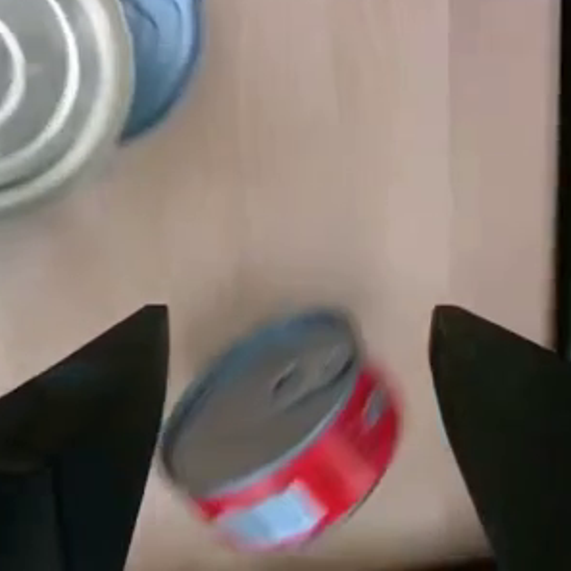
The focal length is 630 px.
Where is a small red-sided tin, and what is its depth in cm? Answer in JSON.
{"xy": [281, 437], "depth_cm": 18.6}
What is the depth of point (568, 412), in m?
0.07
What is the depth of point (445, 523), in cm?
29.4
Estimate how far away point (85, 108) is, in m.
0.16
